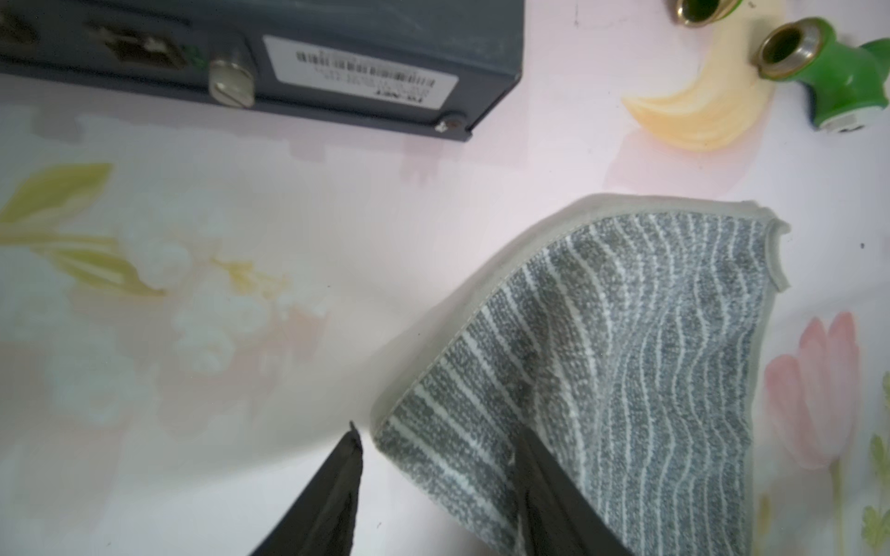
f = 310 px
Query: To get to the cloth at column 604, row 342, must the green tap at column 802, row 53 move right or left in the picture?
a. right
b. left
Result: b
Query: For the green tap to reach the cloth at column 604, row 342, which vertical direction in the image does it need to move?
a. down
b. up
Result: a
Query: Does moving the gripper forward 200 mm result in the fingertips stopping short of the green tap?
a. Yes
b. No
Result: b
